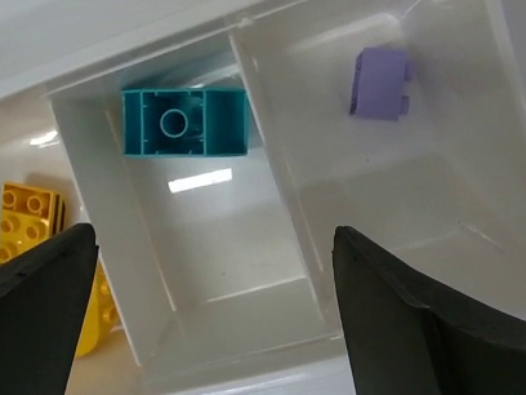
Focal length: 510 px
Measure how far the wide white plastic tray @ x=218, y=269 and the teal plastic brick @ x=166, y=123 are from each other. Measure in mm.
Around 93 mm.
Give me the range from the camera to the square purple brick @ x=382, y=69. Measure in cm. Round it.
Around 23 cm.
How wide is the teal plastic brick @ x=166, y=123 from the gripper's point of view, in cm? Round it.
Around 3 cm.
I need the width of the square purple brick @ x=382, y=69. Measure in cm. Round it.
Around 2 cm.
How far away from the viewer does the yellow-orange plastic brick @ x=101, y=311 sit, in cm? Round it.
Around 27 cm.
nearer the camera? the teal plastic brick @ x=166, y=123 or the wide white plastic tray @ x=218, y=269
The teal plastic brick.
